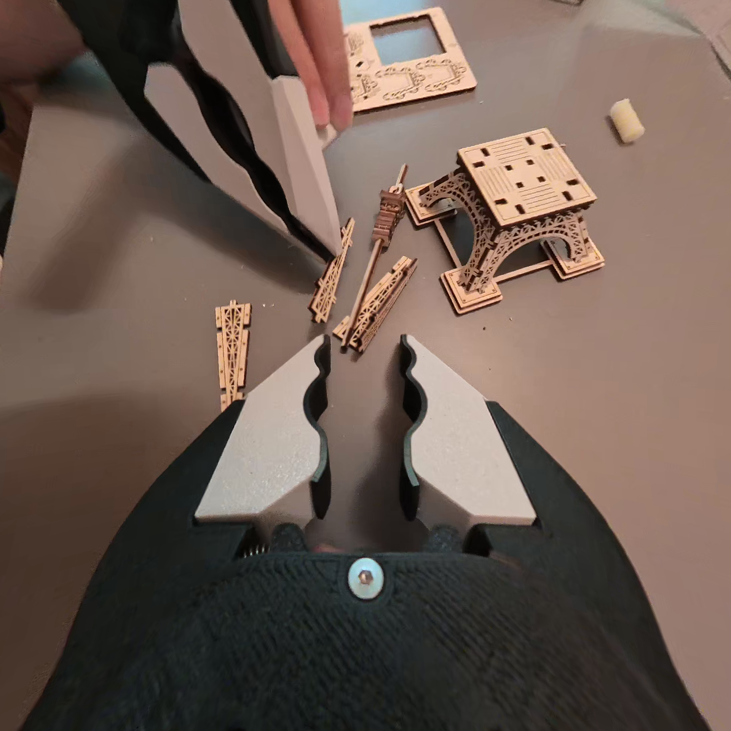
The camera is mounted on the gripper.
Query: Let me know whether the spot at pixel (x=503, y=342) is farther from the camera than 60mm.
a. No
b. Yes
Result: b.
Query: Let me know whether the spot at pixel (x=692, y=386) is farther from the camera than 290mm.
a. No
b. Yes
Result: a.
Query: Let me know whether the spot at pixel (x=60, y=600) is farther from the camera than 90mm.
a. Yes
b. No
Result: a.
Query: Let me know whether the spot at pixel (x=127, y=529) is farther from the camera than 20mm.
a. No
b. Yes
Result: b.
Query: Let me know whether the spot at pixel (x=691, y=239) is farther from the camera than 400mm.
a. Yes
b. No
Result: b.
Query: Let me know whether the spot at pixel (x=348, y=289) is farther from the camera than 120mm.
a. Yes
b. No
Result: a.
